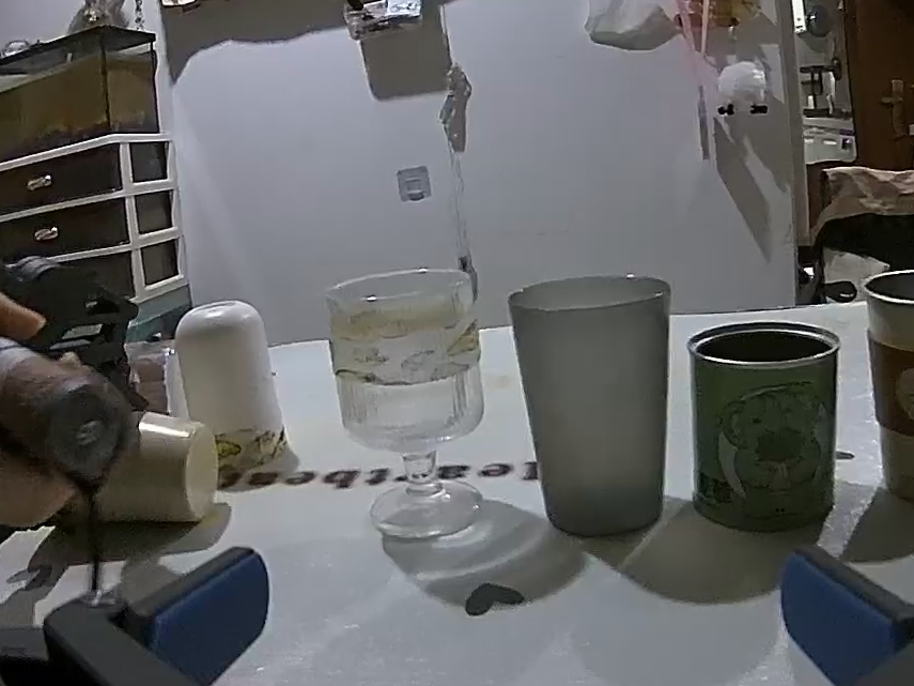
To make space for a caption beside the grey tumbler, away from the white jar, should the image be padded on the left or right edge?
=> right
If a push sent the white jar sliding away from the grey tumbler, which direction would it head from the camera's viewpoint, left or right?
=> left
